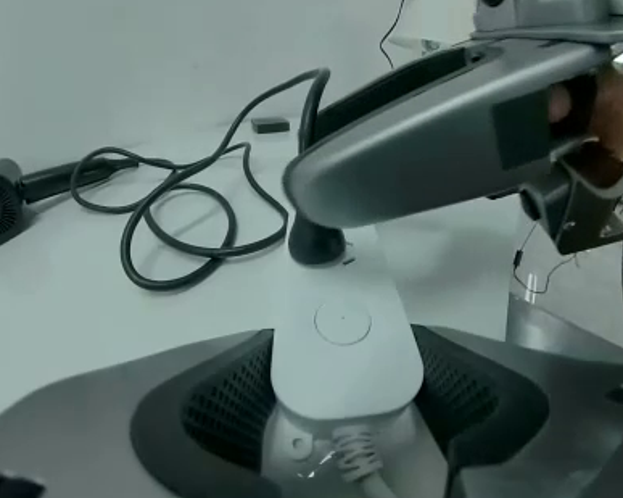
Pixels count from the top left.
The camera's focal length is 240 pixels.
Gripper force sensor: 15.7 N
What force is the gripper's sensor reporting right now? The gripper force sensor reads 15.7 N.
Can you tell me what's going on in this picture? A robot gripper with dark padded jaws is positioned around a white power strip on a white table, with a black plug and its looping cord attached and part of a dark appliance at the left edge.
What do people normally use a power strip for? It is used to supply electricity to several devices from one wall outlet.
What's the 3D distance the spot at column 549, row 205 to the white power strip @ column 340, row 347? 10.7 centimeters
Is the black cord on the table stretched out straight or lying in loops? It is lying in loose loops.
